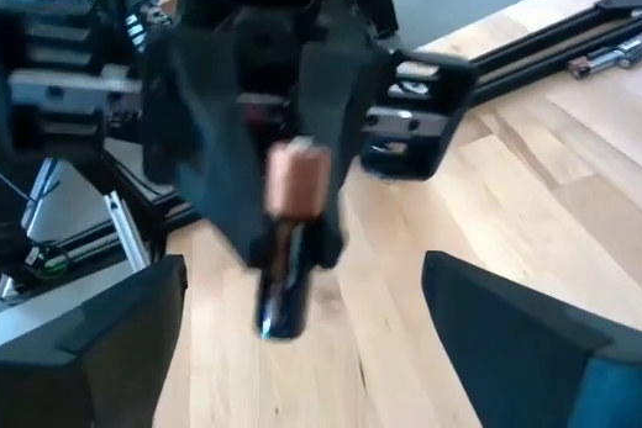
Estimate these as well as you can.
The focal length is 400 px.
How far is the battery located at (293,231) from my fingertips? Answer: I'd put it at 0.7 inches.
